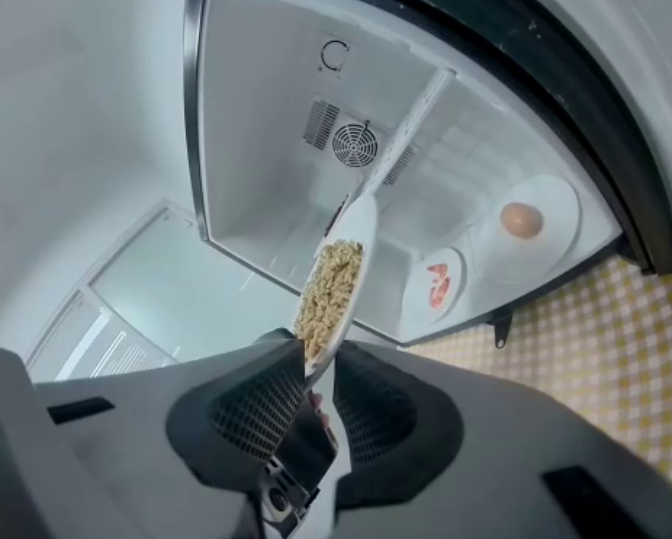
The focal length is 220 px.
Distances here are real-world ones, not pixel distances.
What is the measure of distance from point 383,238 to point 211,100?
0.430m

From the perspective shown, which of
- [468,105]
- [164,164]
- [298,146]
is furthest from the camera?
[164,164]

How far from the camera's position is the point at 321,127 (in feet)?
1.103

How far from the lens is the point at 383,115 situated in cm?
29.3

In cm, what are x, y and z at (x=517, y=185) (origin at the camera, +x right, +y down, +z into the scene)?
(26.6, -11.0, 25.7)

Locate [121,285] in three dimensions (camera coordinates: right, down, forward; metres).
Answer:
(-1.486, 0.173, 1.154)

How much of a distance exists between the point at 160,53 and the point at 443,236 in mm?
1677

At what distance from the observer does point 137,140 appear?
1.281 m

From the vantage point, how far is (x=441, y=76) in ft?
0.413

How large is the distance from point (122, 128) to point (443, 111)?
2501 mm

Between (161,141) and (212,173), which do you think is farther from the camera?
(161,141)

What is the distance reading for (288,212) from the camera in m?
0.442

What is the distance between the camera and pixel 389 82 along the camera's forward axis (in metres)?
0.249

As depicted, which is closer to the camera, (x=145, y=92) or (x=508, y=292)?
(x=508, y=292)

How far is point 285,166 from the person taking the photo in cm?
42.3

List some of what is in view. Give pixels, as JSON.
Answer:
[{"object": "plate", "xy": [337, 275]}]

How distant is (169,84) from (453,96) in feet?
5.140

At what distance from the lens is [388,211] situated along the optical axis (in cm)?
44.6
